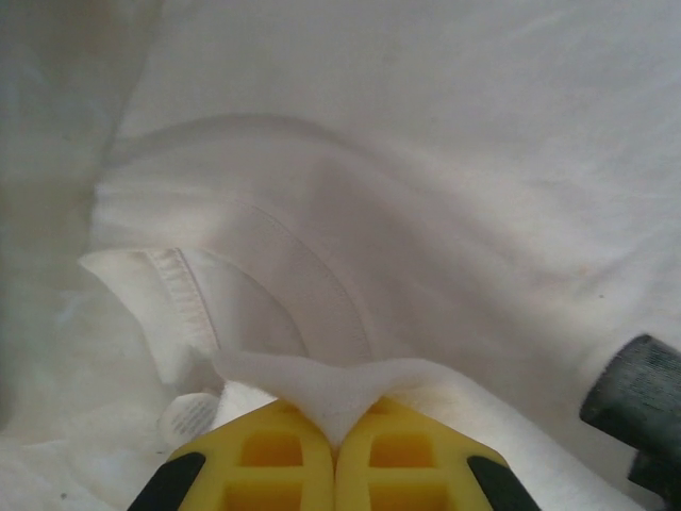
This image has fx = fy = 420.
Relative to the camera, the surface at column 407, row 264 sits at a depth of 14.1 centimetres.
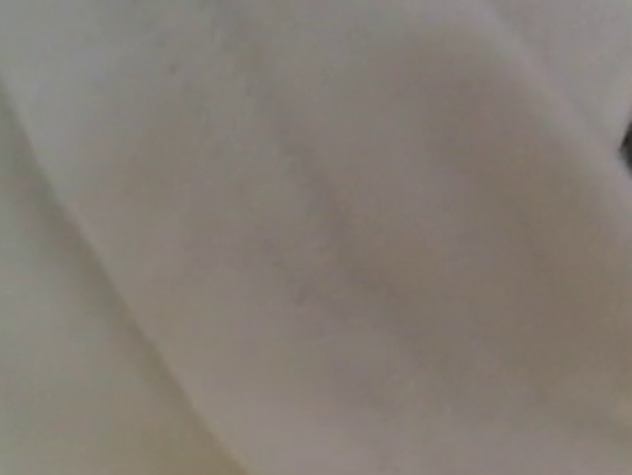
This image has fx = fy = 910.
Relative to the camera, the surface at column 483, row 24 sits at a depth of 10.0 centimetres.
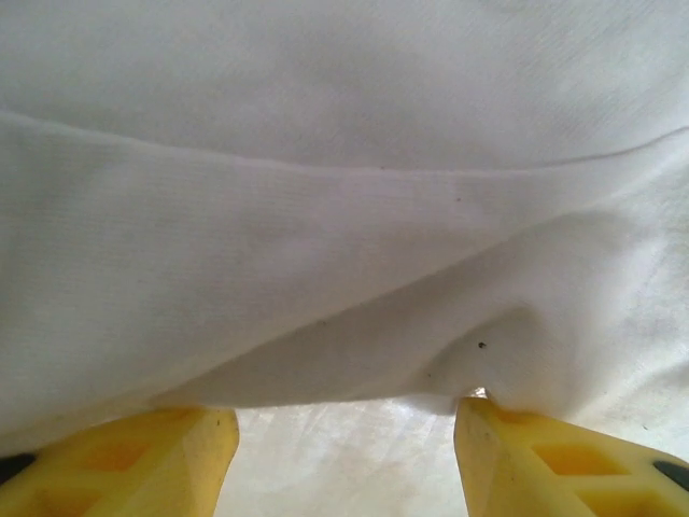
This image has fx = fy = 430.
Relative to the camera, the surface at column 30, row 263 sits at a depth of 7.4 centimetres.
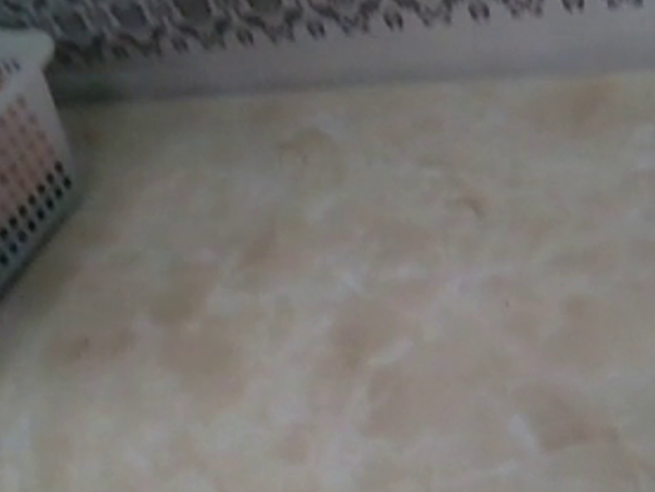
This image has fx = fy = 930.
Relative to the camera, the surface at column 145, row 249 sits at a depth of 61.5 centimetres.
